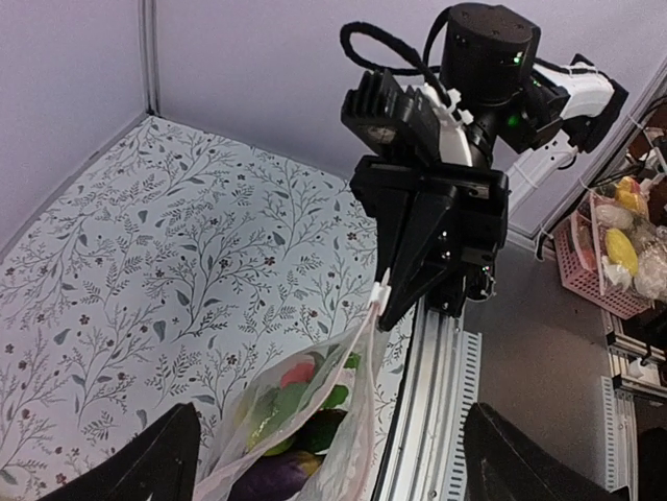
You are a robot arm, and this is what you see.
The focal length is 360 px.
Question: If the gripper moves 0.3 metres in the direction it points, is it still short of the purple eggplant at column 276, row 477, or not?
Answer: no

Question: lateral/vertical alignment correction for the purple eggplant at column 276, row 477
Answer: Needs 0.053 metres left and 0.241 metres down to point at the purple eggplant at column 276, row 477.

